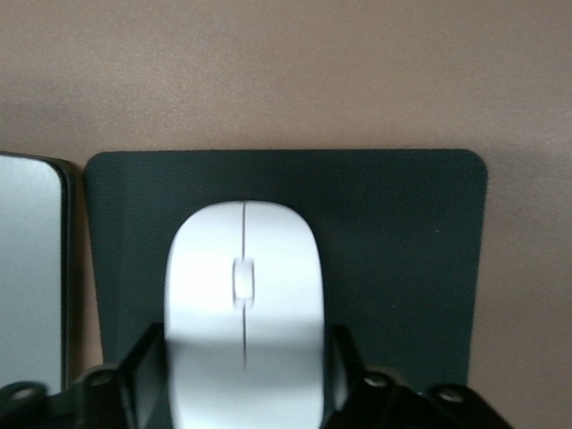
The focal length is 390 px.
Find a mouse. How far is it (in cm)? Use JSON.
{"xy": [244, 315], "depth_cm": 13.6}
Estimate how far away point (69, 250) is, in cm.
15.5
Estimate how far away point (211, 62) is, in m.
0.148
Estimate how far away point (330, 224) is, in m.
0.157
